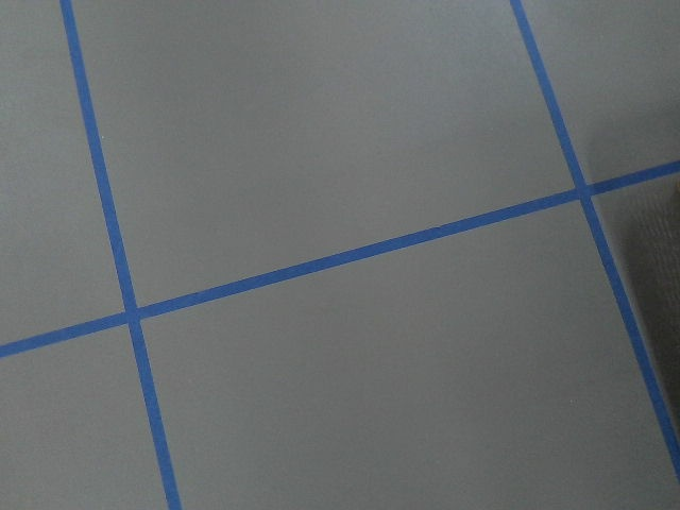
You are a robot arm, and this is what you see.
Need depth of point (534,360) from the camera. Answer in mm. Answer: about 416 millimeters
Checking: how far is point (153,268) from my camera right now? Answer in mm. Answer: about 420 millimeters
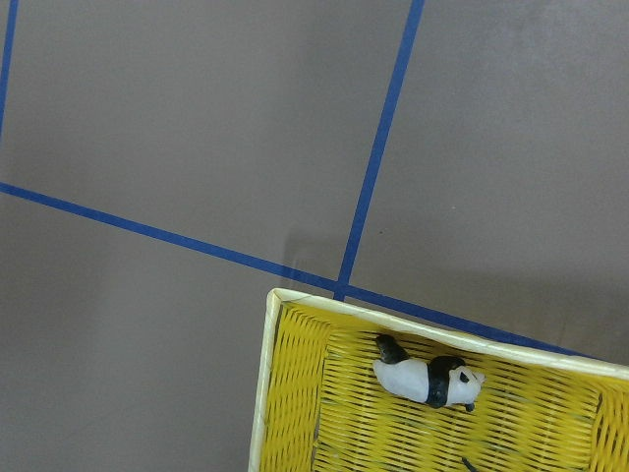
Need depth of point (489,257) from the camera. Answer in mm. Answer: about 373 millimeters
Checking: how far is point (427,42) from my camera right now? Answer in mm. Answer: about 372 millimeters
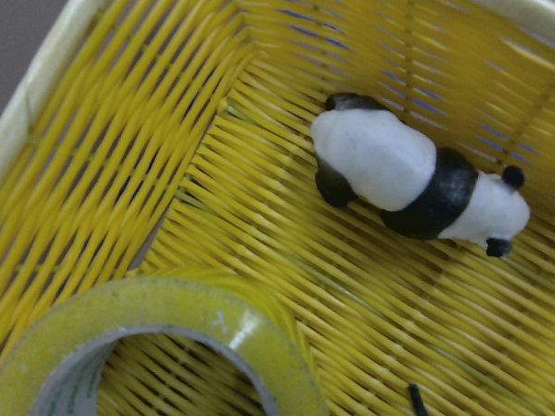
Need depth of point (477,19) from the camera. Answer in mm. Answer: about 124 millimeters
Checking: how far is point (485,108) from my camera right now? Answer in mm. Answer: about 151 millimeters
